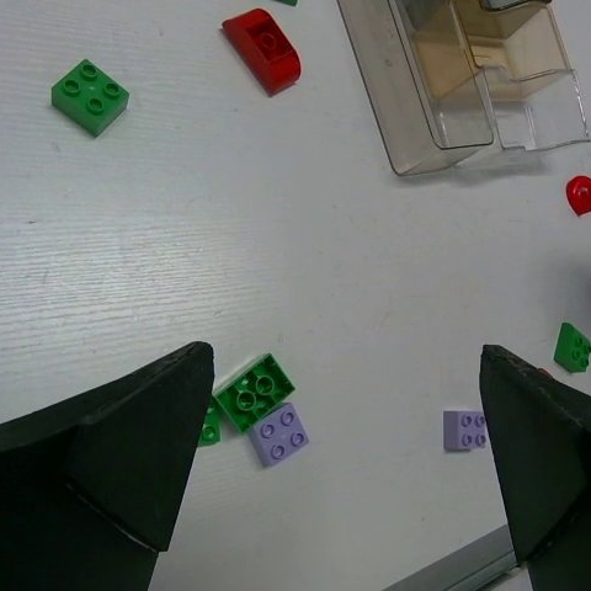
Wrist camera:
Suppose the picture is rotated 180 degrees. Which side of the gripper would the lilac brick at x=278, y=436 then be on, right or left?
right
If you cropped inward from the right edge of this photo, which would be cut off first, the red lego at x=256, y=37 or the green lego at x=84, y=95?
the red lego
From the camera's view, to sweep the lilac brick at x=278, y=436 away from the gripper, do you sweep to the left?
yes
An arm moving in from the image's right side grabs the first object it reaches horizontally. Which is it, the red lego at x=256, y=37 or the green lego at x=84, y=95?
the red lego
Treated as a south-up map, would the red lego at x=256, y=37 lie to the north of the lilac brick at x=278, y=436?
no
